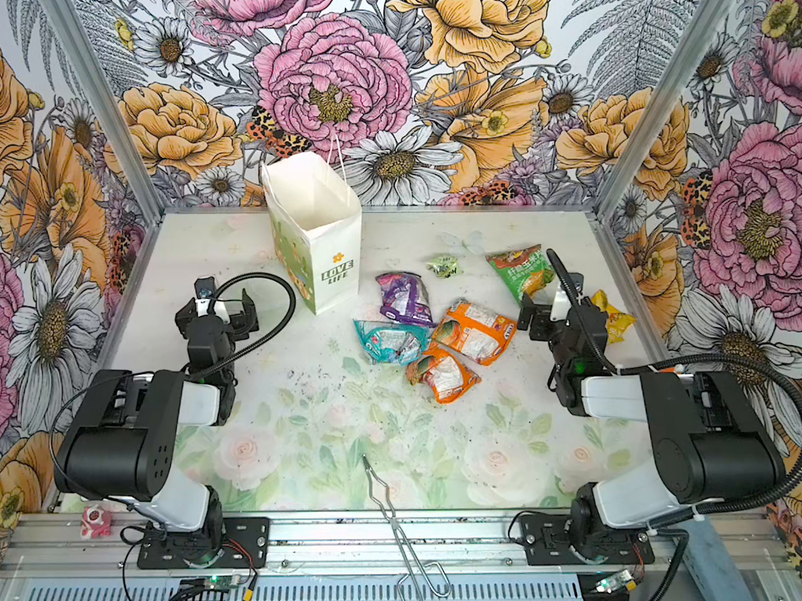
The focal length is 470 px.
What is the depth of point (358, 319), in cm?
102.4
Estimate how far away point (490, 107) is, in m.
1.050
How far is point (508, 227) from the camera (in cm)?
121.0
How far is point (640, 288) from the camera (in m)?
1.135
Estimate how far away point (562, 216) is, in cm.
124.0
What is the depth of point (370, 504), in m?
0.793
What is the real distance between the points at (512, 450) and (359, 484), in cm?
28.1
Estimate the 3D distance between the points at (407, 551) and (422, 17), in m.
0.944
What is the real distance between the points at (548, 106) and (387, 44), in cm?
38.8
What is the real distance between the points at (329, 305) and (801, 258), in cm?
81.6
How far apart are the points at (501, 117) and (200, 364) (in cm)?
81.7
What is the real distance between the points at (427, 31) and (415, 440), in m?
0.780
